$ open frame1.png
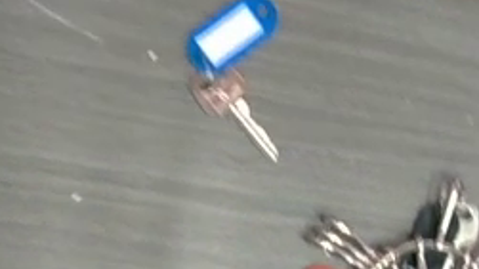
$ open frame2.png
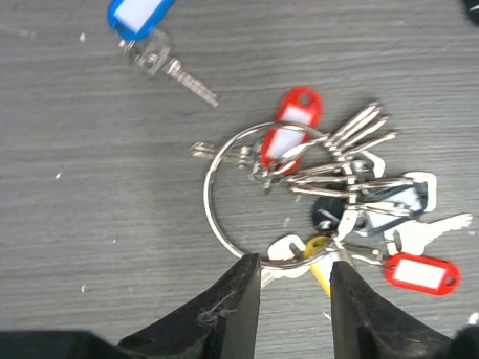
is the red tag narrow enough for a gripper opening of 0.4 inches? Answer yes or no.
no

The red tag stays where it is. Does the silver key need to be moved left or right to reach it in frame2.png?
right

